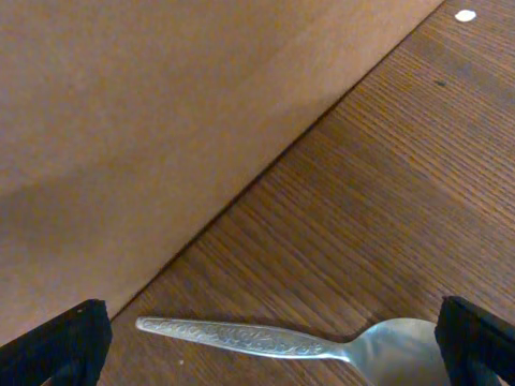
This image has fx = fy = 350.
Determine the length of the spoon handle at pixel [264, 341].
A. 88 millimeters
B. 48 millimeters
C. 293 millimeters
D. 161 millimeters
A.
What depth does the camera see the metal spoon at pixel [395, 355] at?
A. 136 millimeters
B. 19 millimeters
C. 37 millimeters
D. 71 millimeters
A.
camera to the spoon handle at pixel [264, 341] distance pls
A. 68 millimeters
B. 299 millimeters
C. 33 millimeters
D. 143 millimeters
D.
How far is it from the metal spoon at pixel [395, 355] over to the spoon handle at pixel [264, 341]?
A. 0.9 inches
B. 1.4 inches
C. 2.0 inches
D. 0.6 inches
C.
